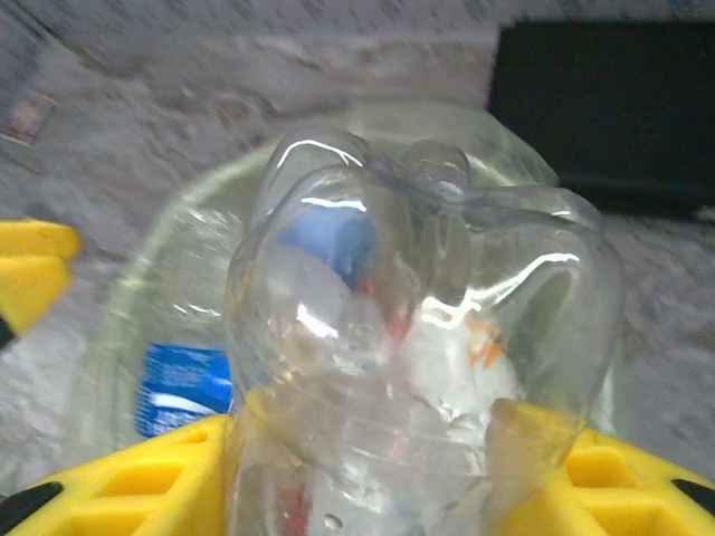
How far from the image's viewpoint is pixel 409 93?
578mm

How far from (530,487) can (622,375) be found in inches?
17.71

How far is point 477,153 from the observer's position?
0.737 ft

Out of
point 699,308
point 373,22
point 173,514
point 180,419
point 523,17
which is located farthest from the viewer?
point 373,22

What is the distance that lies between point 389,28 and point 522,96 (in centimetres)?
25.5

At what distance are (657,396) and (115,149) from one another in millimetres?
777

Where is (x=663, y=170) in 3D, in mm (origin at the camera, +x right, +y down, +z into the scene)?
(293, -95, 415)

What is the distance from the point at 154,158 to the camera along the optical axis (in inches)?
25.45

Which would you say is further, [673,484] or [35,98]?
[35,98]

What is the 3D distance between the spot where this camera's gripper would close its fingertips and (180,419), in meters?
0.148

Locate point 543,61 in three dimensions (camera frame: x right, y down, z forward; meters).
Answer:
(0.202, -0.227, 0.474)

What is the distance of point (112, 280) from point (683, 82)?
71.9cm

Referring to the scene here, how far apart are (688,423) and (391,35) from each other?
1.913 ft

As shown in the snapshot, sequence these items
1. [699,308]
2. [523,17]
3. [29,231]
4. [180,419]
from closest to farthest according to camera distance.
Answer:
1. [180,419]
2. [29,231]
3. [699,308]
4. [523,17]

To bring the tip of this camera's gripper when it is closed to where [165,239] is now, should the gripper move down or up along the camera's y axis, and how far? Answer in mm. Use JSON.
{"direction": "up", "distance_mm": 53}

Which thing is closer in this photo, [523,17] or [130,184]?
[523,17]

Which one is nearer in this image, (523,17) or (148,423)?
(148,423)

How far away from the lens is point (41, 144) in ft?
2.322

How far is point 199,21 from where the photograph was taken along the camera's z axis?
0.697m

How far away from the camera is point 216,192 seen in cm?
26.3

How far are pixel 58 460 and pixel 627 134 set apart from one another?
75.7cm

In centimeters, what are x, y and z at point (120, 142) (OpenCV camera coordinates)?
(-37.1, -19.6, 67.1)

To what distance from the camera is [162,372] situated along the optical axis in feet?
0.709

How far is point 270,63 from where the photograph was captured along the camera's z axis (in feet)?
2.123

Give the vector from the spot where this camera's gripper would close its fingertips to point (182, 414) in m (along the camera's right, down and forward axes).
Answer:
(-0.086, 0.035, 0.115)

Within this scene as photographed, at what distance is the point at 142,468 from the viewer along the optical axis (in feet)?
0.227

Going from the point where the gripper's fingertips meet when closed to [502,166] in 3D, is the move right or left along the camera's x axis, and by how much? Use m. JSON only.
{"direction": "right", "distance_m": 0.071}
